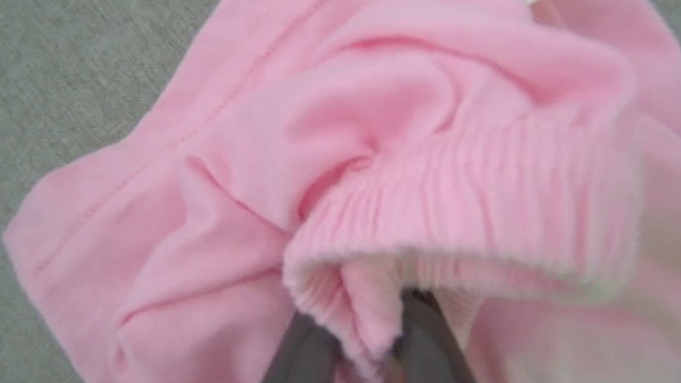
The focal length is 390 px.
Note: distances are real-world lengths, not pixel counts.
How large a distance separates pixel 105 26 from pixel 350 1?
7.4 centimetres

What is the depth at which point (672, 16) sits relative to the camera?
0.095 m

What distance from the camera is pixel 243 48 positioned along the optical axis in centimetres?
10.3

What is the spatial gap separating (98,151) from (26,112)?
0.099 ft

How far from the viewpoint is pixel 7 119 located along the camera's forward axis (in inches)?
4.98

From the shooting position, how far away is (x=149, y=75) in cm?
11.4

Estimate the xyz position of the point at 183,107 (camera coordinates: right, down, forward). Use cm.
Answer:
(-4.3, -2.3, 10.9)

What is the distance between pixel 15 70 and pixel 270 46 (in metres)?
0.086

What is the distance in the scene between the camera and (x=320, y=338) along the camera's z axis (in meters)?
0.071

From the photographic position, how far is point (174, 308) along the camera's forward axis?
87mm

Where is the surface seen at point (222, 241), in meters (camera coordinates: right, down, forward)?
(-0.027, 0.012, 0.091)

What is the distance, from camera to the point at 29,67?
12.3 centimetres

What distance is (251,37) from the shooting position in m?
0.102

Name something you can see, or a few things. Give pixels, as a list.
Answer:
- garment [198,175]
